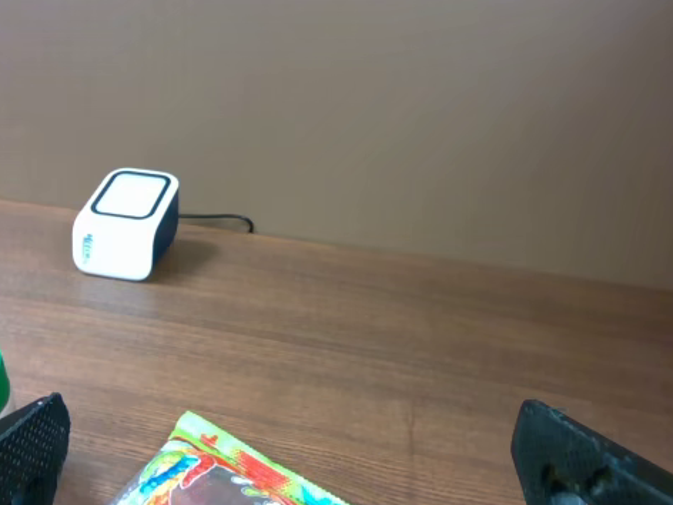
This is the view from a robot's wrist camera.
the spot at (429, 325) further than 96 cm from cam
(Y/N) N
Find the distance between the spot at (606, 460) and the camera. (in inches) The depth is 3 in.
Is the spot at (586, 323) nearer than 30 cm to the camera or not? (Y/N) N
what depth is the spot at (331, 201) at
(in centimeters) That's 61 cm.
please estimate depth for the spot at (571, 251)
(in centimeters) The spot at (571, 251) sits about 63 cm away.
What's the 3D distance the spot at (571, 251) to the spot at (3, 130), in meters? Estimated: 0.78 m.
